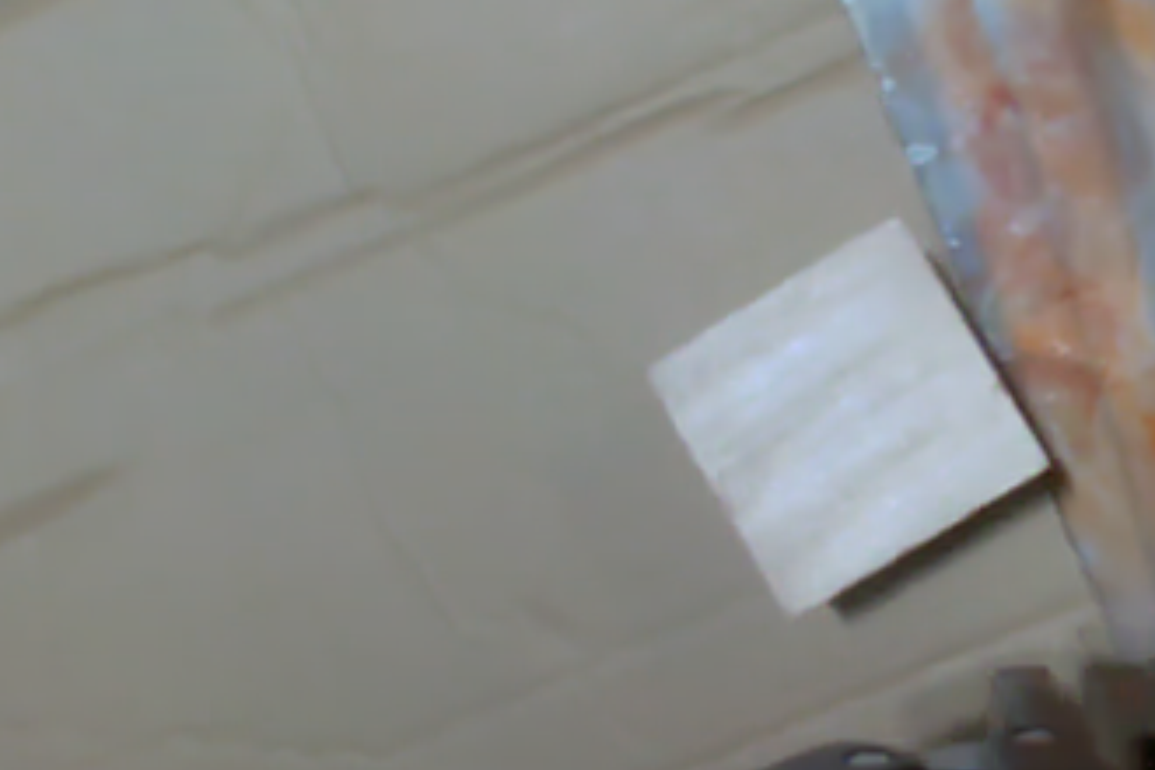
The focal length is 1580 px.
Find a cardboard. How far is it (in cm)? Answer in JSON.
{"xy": [218, 607], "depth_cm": 38.1}
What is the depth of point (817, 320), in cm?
31.2
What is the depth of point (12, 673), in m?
0.385
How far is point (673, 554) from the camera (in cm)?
37.2
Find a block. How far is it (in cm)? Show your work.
Location: (841, 407)
Endpoints: (718, 494), (973, 341)
Size in the image = √((973 - 718)² + (494 - 341)²) = 297 px
Real size ≈ 5.9 cm
Depth = focal length × real size / size in the image = 1580 × 5.9 / 297 = 31.4 cm
